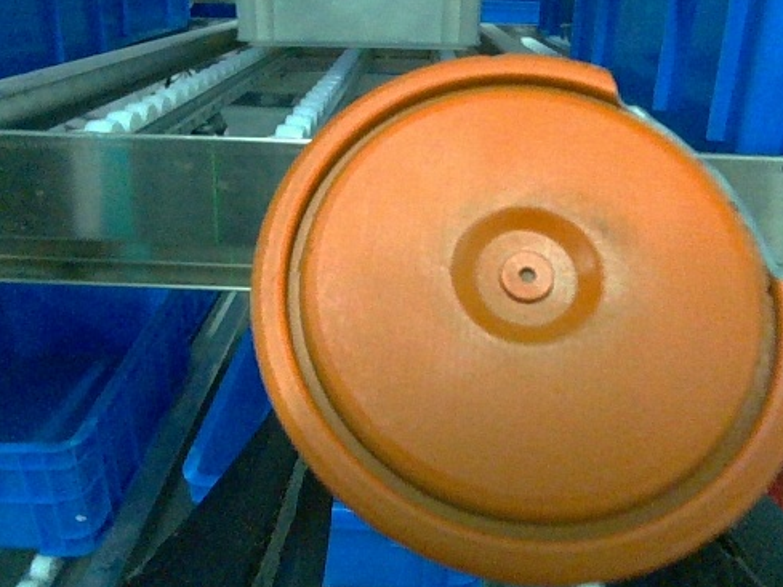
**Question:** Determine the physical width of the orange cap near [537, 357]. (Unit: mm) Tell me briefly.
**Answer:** The span of the orange cap near [537, 357] from edge to edge is 50 mm.

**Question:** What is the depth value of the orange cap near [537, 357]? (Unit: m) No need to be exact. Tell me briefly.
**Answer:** The distance between the lens and the orange cap near [537, 357] is 0.06 m.

